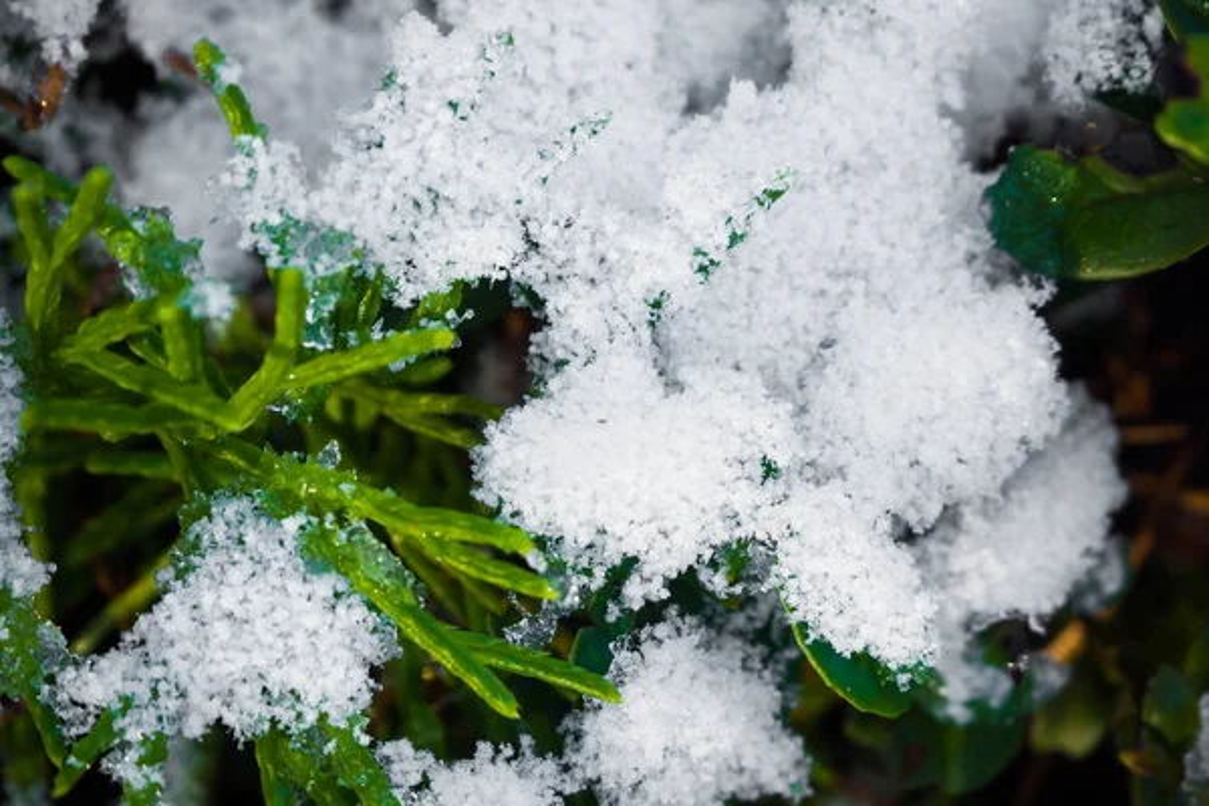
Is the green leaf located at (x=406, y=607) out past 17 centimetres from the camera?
no
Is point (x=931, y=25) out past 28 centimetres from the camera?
no
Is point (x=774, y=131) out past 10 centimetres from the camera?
yes
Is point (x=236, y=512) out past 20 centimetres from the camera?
no
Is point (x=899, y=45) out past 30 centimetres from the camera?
no
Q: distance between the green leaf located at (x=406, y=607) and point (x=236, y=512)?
16 millimetres
